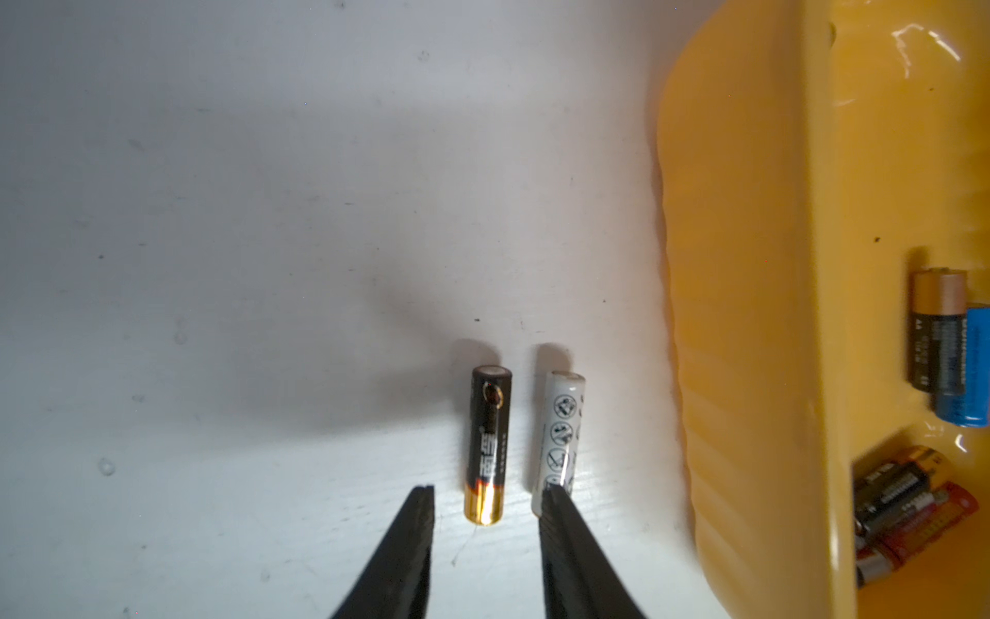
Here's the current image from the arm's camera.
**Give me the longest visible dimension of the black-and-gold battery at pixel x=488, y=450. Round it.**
0.05 metres

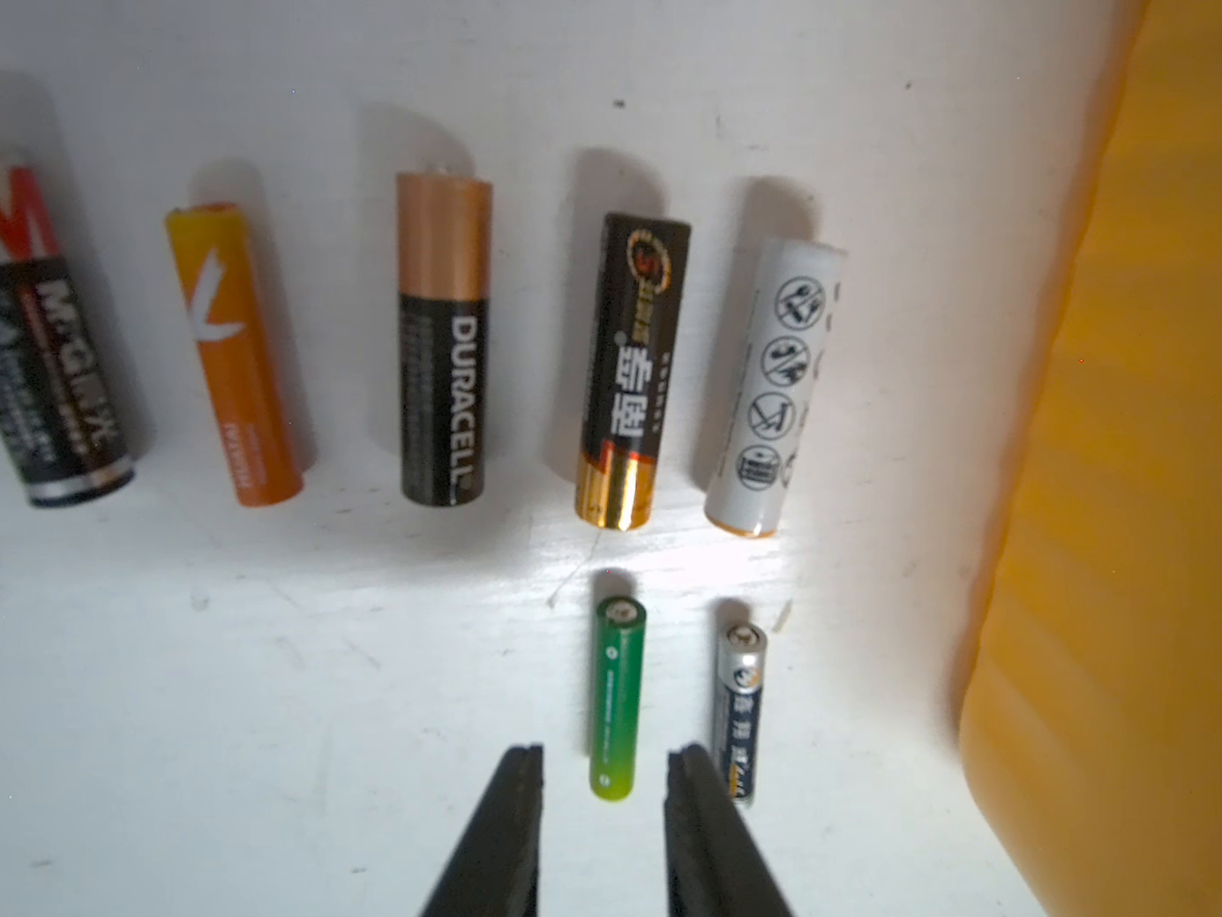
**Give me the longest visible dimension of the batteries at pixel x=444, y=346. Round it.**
0.05 metres

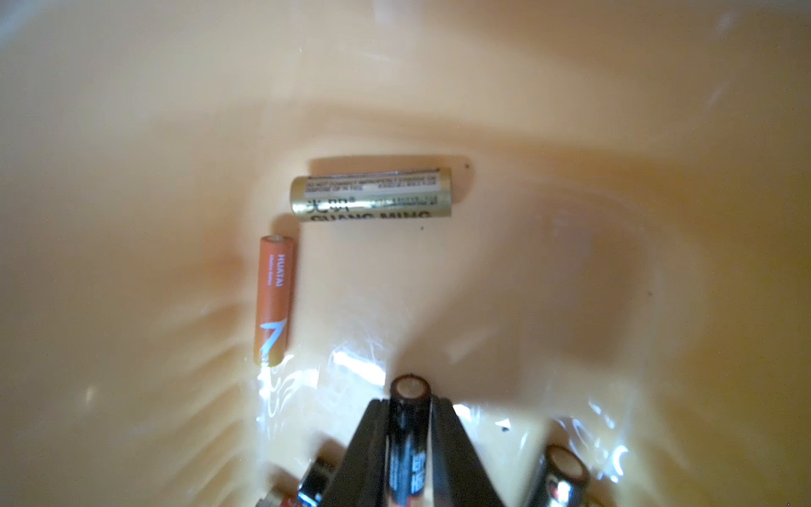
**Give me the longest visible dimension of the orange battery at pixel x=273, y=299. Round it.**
0.05 metres

